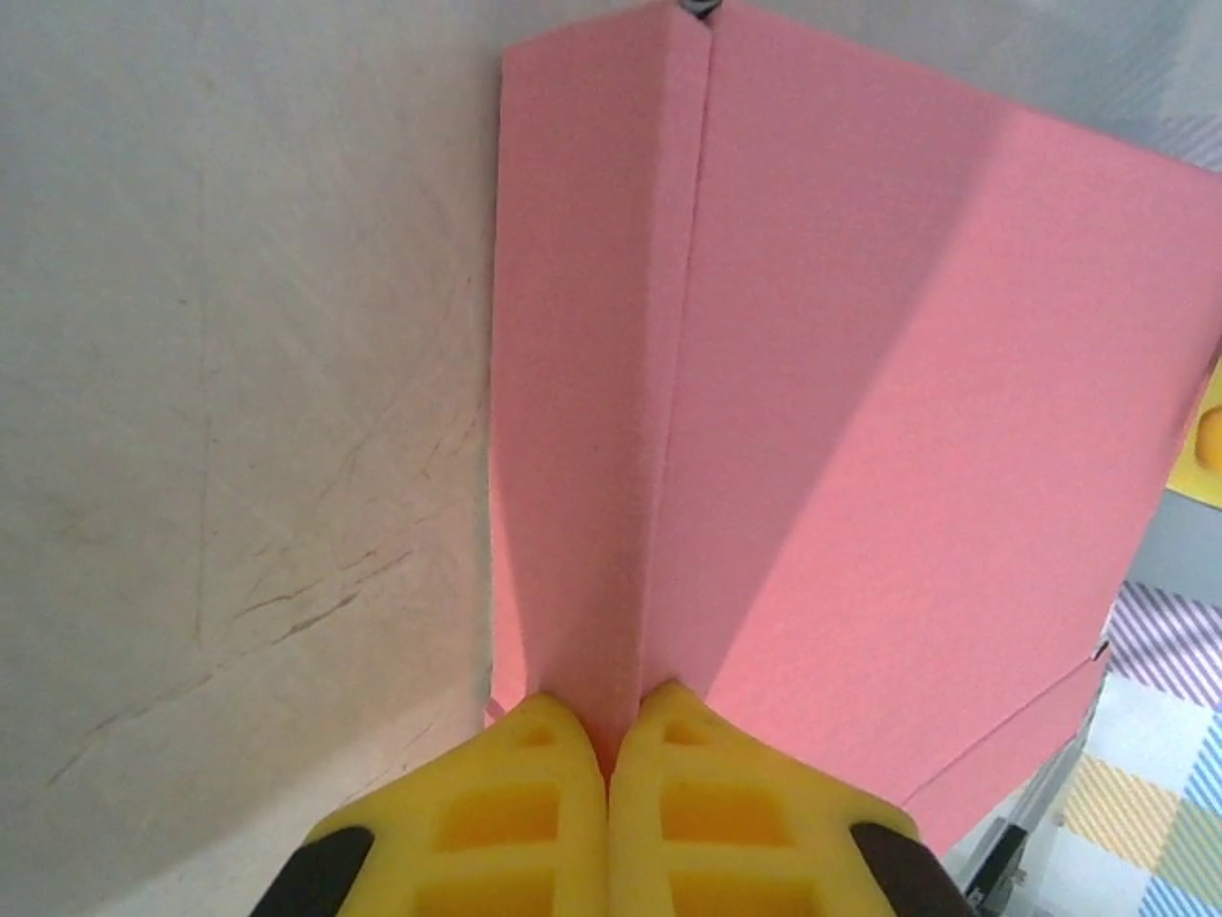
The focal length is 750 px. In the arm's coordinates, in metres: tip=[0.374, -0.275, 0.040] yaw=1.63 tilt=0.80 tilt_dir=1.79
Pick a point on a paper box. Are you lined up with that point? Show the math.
Paper box: at (917, 383)
Going straight down, the gripper lands at: (514, 684)
Error right in the image ≈ 0.057 m
Error up in the image ≈ 0.038 m
Image right, in the arm's axes = (cos(yaw), sin(yaw)) = (cos(1.63), sin(1.63)) = (-0.059, 0.998)
Image up, in the arm's axes = (-sin(yaw), cos(yaw)) = (-0.998, -0.059)
Move = error right × image right + error up × image up = 0.057 × (-0.059, 0.998) + 0.038 × (-0.998, -0.059) = (-0.041, 0.055) m
New position = tip + move = (0.374, -0.275) + (-0.041, 0.055) = (0.333, -0.220) m
Distance to move = √((-0.041)² + 0.055²) = 0.069 m
Lined up (within 0.02 m)? 0.069 ≥ 0.02, so no
